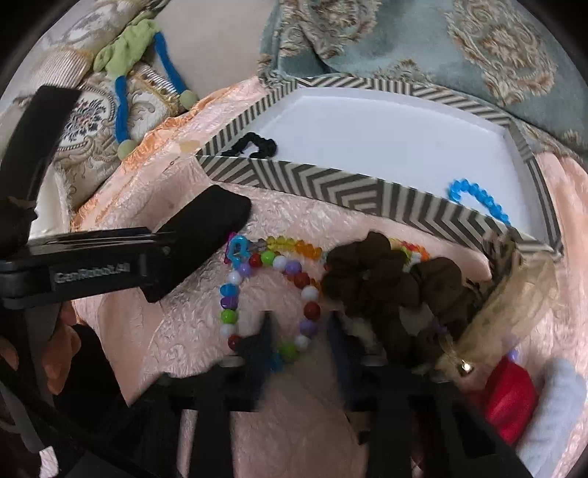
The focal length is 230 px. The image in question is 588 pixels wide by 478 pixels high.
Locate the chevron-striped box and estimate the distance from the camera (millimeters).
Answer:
[330,183], 147 millimeters

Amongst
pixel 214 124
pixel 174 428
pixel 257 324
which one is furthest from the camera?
pixel 214 124

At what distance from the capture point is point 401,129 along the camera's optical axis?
0.665ft

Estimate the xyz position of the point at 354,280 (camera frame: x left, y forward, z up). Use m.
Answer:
(-0.028, 0.105, -0.010)

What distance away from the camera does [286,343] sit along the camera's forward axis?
0.118 m

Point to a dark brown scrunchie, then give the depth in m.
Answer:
[382,283], 0.095 m

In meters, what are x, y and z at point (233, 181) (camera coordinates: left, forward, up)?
(0.061, 0.206, 0.077)

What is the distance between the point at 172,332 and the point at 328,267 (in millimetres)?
115

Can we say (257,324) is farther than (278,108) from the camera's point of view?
No

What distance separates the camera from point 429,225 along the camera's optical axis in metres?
0.130

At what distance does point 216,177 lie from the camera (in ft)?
0.705

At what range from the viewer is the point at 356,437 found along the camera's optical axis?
0.084 m

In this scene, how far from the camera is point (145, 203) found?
189 mm

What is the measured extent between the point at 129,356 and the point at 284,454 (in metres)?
0.140

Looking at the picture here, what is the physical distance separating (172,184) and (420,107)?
1.068ft

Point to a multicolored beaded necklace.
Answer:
[272, 279]

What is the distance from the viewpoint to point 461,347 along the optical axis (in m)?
0.062

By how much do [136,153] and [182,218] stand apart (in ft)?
1.241

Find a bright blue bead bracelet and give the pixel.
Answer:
[480,196]

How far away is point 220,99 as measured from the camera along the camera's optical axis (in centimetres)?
38.0

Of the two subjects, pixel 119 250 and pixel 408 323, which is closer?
pixel 119 250
